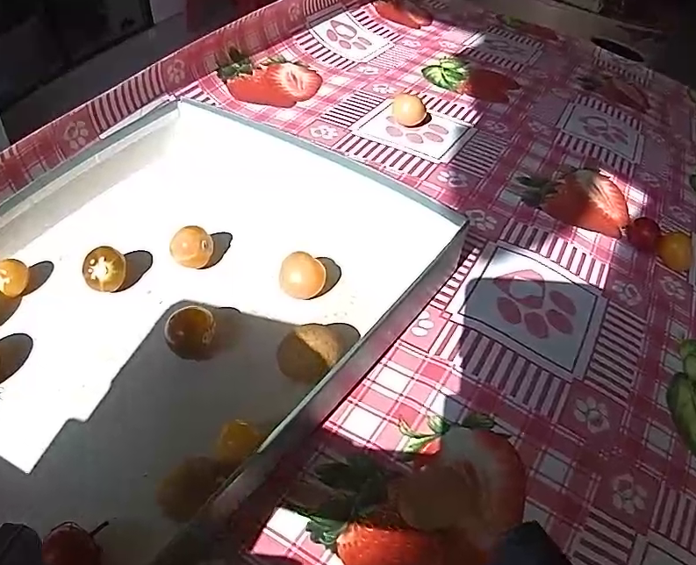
Operator: how far is it the spot at column 340, row 424 to the worktop near column 546, row 338
(in centimetres) A rough figure will do. Answer in JSON.
Robot: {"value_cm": 11}
Operator: Kindly provide the distance between the spot at column 665, row 96 and the spot at column 693, row 443. (in centimetres) A rough figure will do. Answer in JSON.
Robot: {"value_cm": 45}
Operator: Next: the spot at column 46, row 24 or the worktop near column 546, row 338, which is closer to the camera? Answer in JSON.
Robot: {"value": "worktop near column 546, row 338"}
Operator: Report the point-to-point distance between the spot at column 46, row 24 and the spot at column 554, row 219. (in centimetres) A rough figure will do. Answer in JSON.
Robot: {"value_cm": 189}
